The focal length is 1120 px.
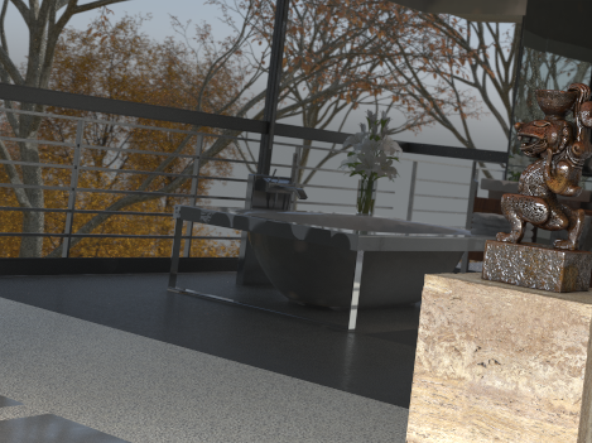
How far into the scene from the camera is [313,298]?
4.43 m

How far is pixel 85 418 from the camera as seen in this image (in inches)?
138

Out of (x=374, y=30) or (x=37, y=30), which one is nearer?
(x=374, y=30)

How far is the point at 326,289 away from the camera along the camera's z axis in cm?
440

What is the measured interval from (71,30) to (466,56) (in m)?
2.21

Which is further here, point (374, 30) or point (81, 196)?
point (81, 196)

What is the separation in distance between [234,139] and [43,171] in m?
1.24

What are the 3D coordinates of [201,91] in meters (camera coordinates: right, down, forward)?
(-0.41, -0.56, 4.85)

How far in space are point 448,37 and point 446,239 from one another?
74 cm

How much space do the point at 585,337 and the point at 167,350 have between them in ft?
10.2

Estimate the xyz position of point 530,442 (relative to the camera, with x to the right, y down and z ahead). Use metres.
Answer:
(0.39, 0.37, 1.89)

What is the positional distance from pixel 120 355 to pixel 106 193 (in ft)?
3.11

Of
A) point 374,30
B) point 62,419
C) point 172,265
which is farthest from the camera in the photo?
point 172,265

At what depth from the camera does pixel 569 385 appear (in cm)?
185

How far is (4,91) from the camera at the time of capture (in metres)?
5.70

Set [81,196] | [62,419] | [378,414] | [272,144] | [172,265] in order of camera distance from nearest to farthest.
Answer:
[62,419], [378,414], [272,144], [172,265], [81,196]

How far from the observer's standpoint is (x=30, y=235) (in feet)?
18.2

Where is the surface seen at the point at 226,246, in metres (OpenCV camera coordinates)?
(-0.29, 0.10, 4.73)

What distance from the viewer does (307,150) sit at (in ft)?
14.7

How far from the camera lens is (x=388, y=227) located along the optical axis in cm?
422

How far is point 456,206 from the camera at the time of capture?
13.2 feet

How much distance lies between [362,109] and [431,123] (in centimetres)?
32

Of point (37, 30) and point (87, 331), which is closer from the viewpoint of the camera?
point (87, 331)
